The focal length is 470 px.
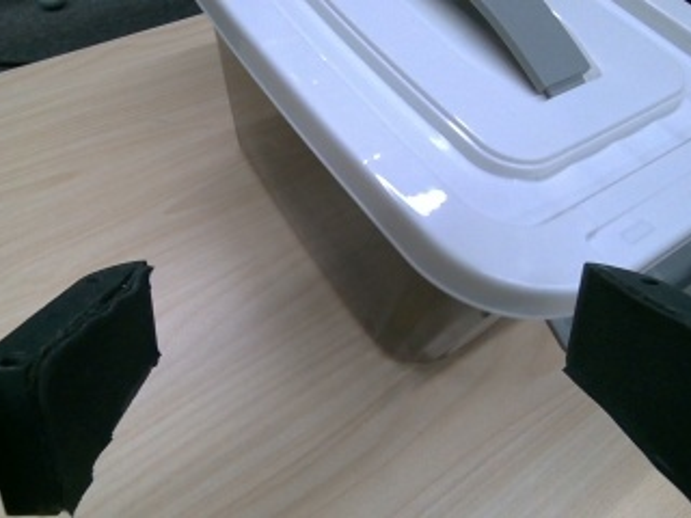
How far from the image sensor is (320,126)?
14.3cm

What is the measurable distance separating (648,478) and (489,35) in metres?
0.22

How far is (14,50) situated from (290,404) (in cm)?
145.8

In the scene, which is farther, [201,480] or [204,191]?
[204,191]

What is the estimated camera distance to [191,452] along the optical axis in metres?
0.21

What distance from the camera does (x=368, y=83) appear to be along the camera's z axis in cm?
15.6

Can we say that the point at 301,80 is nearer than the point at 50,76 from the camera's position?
Yes

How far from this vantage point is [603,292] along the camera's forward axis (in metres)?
0.09

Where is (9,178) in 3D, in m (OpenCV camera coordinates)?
(-0.206, -0.050, 0.274)

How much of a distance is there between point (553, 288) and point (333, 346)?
14.1 cm

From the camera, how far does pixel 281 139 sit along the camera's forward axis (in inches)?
9.06

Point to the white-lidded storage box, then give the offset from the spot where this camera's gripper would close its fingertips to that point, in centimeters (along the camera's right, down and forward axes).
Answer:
(497, 162), offset (4.1, -3.1, 3.0)

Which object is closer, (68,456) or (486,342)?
(68,456)

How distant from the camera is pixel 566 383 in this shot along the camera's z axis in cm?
25.2

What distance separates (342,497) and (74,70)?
1.095ft

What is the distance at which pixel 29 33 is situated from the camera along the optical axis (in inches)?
49.10

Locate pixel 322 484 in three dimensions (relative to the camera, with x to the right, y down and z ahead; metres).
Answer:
(-0.011, 0.103, 0.212)

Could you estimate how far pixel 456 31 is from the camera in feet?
0.56
